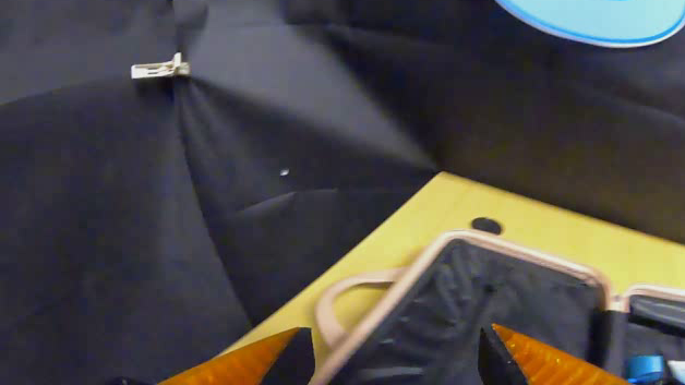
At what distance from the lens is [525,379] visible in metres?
0.092

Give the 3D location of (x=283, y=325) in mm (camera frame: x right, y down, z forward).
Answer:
(-70, 166, 359)

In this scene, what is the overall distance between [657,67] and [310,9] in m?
0.537

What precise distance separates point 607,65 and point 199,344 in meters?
0.834

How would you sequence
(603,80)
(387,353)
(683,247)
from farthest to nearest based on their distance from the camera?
(683,247), (603,80), (387,353)

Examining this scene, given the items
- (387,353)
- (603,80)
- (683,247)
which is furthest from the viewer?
(683,247)

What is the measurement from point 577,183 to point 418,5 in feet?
1.350

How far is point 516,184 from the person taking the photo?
57.1 cm

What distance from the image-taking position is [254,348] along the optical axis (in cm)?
12.7

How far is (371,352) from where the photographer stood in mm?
282

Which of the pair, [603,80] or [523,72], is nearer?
[603,80]

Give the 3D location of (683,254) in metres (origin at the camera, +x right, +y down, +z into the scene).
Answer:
(0.596, 0.145, 0.391)

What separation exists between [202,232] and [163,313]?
19.0 cm

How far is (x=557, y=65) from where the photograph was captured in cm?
36.7

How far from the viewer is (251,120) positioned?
0.560 meters

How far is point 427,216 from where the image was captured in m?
0.556

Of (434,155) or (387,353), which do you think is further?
(434,155)

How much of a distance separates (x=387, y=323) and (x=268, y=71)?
0.465 m

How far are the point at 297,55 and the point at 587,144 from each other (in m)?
0.496

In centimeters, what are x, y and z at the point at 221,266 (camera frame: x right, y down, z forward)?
(-21.3, 14.7, 57.4)

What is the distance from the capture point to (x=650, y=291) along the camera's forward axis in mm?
275

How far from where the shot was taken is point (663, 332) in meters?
0.260
